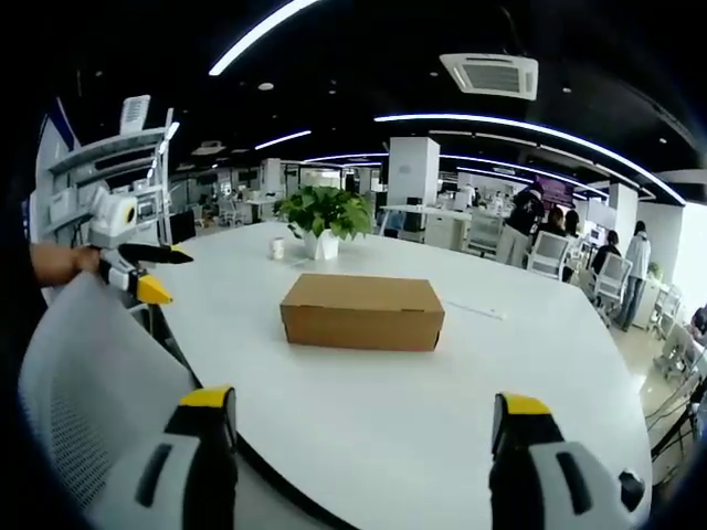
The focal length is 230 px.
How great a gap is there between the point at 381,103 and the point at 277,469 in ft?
14.88

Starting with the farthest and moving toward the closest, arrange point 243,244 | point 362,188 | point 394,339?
point 362,188
point 243,244
point 394,339

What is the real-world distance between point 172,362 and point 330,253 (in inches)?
28.67

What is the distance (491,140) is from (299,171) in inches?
196.12

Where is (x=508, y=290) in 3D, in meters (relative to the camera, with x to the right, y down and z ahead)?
(0.518, 0.024, 0.717)

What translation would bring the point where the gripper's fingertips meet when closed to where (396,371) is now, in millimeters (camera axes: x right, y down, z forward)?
(44, 95, 251)

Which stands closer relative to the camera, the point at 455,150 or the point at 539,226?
the point at 539,226

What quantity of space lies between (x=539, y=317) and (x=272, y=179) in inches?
256.72

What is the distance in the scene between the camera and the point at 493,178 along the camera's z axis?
527.3 cm

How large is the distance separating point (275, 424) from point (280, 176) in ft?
21.55

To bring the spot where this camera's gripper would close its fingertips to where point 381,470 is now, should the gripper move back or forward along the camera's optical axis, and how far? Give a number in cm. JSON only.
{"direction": "forward", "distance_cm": 8.2}

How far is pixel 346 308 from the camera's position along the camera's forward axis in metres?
0.40

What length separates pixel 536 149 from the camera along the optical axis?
12.273 ft

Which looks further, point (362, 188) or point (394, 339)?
point (362, 188)

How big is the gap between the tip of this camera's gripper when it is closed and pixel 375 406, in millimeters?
218

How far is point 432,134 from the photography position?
15.643 ft

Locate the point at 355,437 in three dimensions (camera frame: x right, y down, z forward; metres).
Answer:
(-0.011, 0.201, 0.256)

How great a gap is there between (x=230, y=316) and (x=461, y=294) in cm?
65.7

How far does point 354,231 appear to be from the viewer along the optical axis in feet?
2.97

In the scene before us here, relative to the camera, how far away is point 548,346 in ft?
1.37

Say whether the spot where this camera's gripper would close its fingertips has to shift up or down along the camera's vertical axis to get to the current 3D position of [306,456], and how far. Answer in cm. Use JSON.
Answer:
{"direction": "down", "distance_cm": 15.7}

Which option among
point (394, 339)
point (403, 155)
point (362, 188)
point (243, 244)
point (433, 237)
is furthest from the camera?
point (362, 188)

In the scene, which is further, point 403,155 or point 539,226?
point 403,155

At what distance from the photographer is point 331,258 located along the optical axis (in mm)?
936

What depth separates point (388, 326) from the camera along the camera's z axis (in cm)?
40.8

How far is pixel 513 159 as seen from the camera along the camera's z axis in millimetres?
4828

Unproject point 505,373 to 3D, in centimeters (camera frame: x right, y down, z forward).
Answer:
(26.6, 16.9, 35.6)
